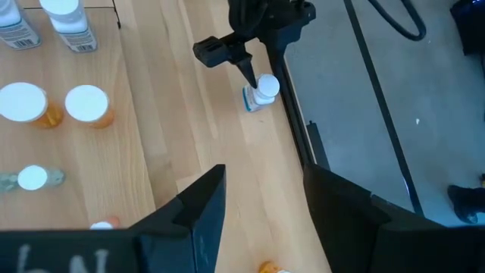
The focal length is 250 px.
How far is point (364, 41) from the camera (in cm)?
171.0
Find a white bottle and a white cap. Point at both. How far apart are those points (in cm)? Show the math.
White bottle: pixel (64, 10), depth ≈ 28.1 cm
White cap: pixel (24, 103), depth ≈ 27.0 cm
Offset across the image ≈ 11.5 cm
Depth offset = 28.1 - 27.0 = 1.1 cm
Total distance = sqrt(offset across the image^2 + depth offset^2) = sqrt(11.5^2 + 1.1^2) = 11.6 cm
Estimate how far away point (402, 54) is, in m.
1.812
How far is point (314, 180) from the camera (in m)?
0.093
